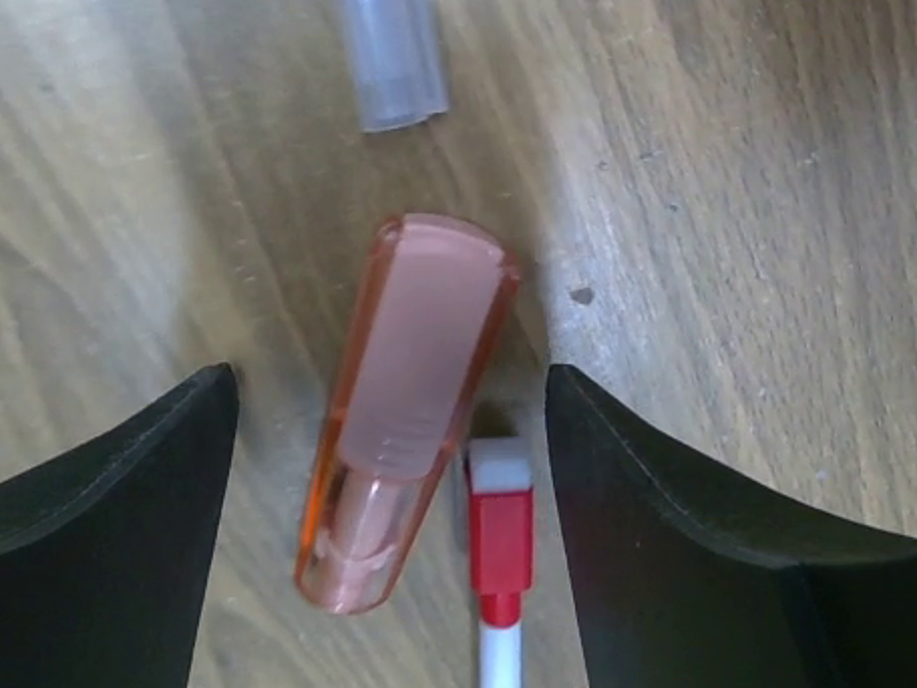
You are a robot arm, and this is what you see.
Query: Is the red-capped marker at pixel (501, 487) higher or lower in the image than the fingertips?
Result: In the image, the red-capped marker at pixel (501, 487) appears lower than the fingertips.
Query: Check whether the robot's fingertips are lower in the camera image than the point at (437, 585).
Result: No.
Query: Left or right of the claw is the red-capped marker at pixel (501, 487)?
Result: For the red-capped marker at pixel (501, 487), it's right.
